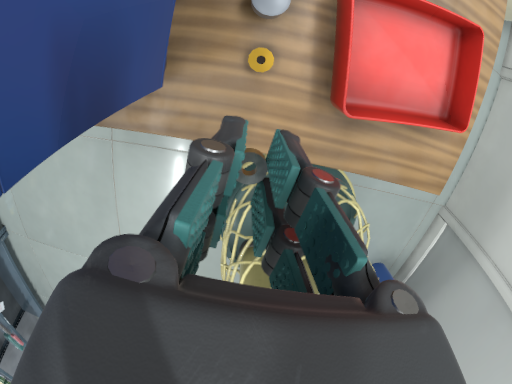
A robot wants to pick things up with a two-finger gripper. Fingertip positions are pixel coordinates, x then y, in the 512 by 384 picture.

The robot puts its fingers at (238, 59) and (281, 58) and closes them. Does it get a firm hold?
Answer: Yes

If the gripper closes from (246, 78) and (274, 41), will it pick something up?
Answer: Yes

